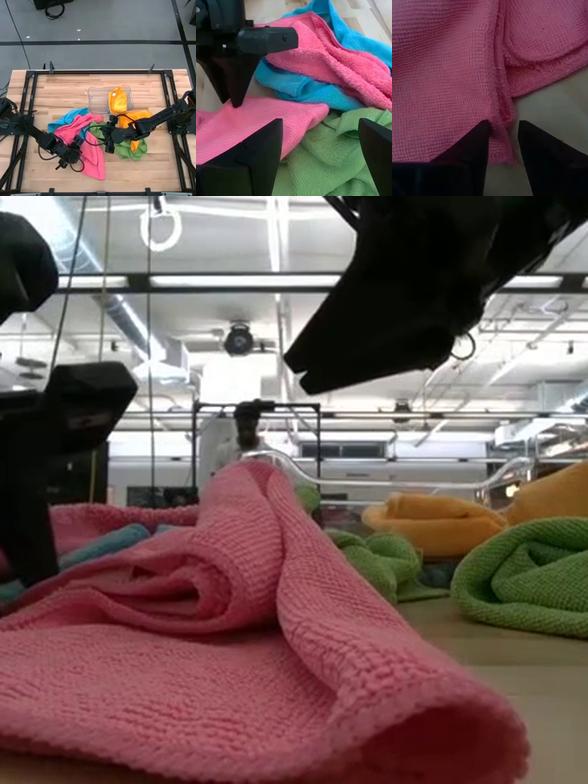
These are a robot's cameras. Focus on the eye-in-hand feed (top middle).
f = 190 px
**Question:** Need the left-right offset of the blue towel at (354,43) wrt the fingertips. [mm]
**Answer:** To line the gripper up with the blue towel at (354,43), it needs to move 67 mm right.

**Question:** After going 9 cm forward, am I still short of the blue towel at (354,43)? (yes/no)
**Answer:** Yes

